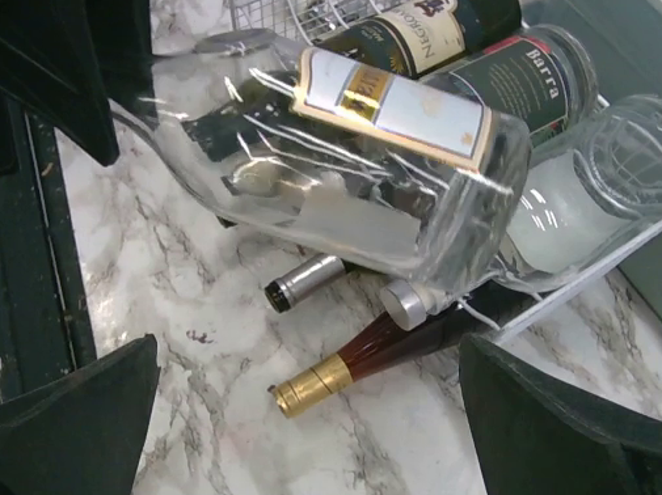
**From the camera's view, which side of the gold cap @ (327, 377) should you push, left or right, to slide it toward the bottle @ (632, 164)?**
left

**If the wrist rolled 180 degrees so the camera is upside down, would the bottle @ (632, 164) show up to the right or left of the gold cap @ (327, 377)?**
left

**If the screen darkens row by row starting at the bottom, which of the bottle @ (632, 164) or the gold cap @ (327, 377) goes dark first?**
the gold cap

